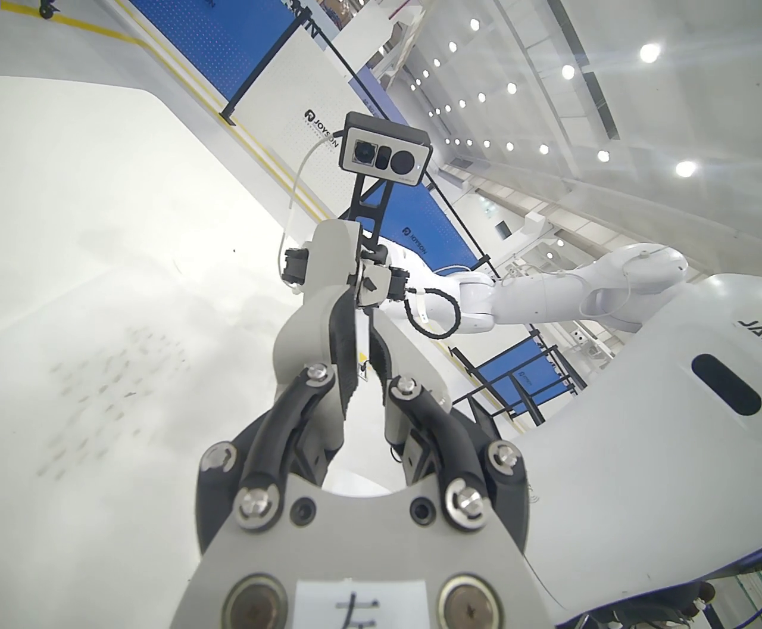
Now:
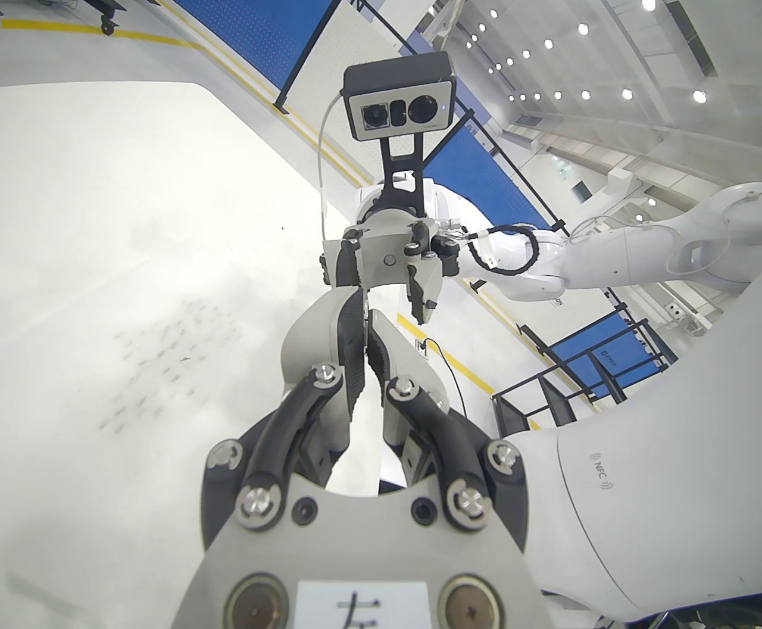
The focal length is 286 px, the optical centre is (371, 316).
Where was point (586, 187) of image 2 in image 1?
[506, 226]
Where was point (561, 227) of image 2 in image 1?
[486, 261]
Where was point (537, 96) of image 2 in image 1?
[469, 142]
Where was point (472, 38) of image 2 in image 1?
[417, 82]
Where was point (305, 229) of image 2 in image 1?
[257, 253]
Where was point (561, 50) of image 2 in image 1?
[492, 105]
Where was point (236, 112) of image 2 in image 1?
[178, 116]
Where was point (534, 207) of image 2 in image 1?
[464, 241]
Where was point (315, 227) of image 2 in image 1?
[267, 251]
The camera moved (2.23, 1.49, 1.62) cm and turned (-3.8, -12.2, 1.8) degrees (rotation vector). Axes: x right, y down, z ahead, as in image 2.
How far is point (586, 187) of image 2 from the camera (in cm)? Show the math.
Match in image 1: (506, 226)
Lens distortion: too large to triangulate
Depth by eye ≈ 487.6 cm
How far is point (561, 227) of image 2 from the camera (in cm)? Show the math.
Match in image 1: (486, 261)
Lens distortion: small
Corrected for the turn = (486, 261) rotated by (3.8, 12.2, -1.8) degrees = (565, 228)
Disparity in x = 565 − 561 = 4 px, too small to triangulate
Depth by eye ≈ 308.9 cm
